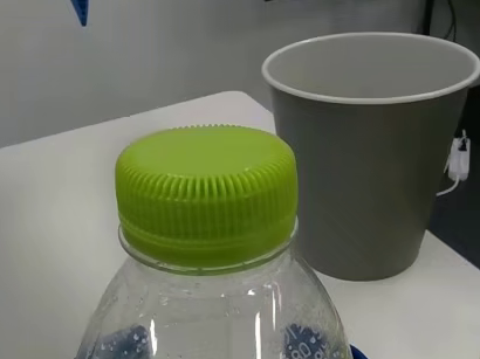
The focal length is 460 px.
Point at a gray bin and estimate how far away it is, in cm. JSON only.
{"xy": [370, 140], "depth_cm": 39.9}
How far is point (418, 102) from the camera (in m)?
0.374
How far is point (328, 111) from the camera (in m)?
0.395
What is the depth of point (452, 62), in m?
0.474
